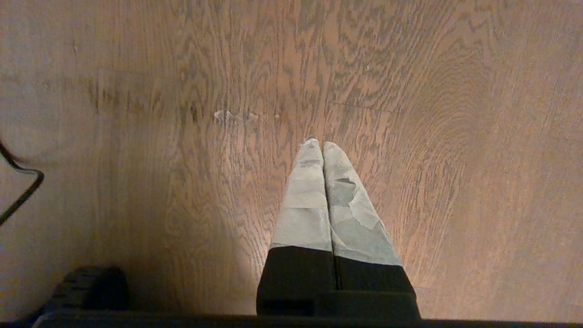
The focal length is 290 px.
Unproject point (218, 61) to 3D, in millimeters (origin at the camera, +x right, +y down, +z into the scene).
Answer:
(-122, -170, 480)

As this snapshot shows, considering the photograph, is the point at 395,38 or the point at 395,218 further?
the point at 395,218

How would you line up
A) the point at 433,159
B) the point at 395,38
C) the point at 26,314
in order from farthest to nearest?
1. the point at 26,314
2. the point at 433,159
3. the point at 395,38

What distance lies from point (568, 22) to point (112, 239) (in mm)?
872

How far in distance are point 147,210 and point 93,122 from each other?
0.584 ft

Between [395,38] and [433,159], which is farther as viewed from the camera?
[433,159]

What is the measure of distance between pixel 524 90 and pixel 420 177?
227 mm

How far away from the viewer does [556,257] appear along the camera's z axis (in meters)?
0.564

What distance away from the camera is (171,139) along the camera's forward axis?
507 mm

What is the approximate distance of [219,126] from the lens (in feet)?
1.650

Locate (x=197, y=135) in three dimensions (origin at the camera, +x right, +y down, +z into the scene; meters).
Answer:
(-0.165, -0.051, 0.506)

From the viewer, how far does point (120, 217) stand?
1.758 ft

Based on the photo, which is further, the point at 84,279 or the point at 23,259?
the point at 23,259

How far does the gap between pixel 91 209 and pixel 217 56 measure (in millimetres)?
359

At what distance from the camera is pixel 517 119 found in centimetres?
50.7

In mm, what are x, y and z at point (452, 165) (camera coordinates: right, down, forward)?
(283, 0, 522)

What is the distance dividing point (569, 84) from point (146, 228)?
784mm

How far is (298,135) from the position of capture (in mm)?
507

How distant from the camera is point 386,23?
470 mm

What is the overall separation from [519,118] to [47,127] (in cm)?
81.6

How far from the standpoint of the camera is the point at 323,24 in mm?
470

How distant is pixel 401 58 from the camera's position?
1.581ft

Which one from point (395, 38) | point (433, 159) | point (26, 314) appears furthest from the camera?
point (26, 314)
